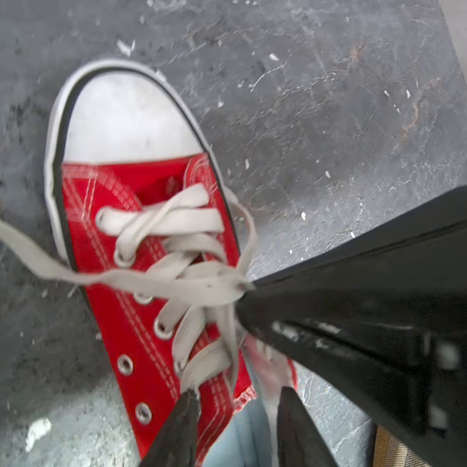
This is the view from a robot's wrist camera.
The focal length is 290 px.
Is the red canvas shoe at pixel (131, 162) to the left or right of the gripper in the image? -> left
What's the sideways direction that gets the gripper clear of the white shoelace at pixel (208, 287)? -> right
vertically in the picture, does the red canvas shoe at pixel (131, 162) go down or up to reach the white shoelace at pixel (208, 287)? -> down
